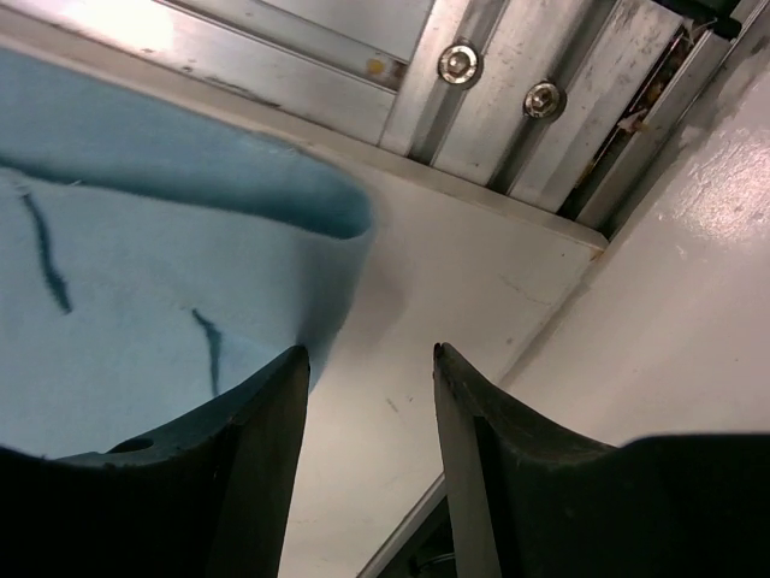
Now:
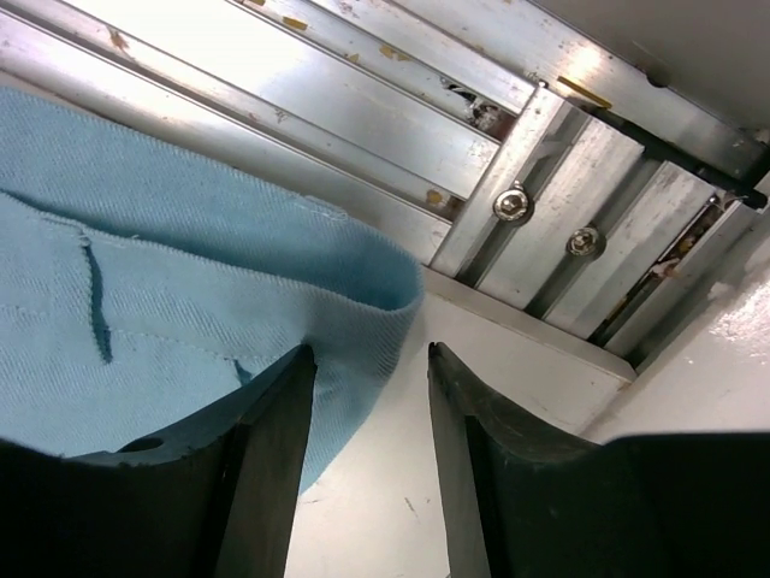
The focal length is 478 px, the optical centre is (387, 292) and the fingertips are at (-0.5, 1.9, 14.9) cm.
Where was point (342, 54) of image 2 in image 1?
out of view
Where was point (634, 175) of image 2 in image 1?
[594, 11]
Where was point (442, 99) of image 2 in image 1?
out of view
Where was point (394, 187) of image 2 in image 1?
[331, 60]
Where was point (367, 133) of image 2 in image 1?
out of view
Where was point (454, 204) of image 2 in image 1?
[396, 71]
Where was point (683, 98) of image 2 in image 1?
out of view
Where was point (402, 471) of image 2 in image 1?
[382, 373]
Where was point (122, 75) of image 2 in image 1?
out of view
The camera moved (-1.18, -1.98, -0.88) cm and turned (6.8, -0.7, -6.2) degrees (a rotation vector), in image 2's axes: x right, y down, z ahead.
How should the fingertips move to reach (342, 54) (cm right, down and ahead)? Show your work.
In image 1: out of view, so can't triangulate
Depth ≈ 13.9 cm
Right of the camera = (x - centre x) * depth / focal length = (342 - 387) * 13.9 / 478 = -1.3 cm
Down from the camera = (y - centre y) * depth / focal length = (54 - 292) * 13.9 / 478 = -6.9 cm
Offset = (right, down, depth) - fingertips = (-1.3, -6.9, 13.9) - (-0.5, 1.9, 14.9) = (-0.8, -8.8, -1.0) cm
Between the fingers? no
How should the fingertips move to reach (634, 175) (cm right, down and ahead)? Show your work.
In image 1: (594, 11)
Lens distortion: small
Without the rotation = (594, 11) rotated by (-6.8, 0.7, 6.2) degrees = (614, 104)
Shift in y = 104 - 175 = -71 px
Pixels from centre = 104 - 292 = -188 px
Depth = (focal length * move down - pixels from centre * move ahead) / shift = (478 * (-1.98) - (-188) * (-0.88)) / (-71) = (-946.44 - 165.44) / (-71) = -1111.88 / (-71) = 15.7 cm
Right of the camera ≈ 8.3 cm
Down from the camera ≈ -3.9 cm
Offset = (right, down, depth) - fingertips = (8.3, -3.9, 15.7) - (-0.5, 1.9, 14.9) = (8.8, -5.8, 0.8) cm
Between the fingers? no
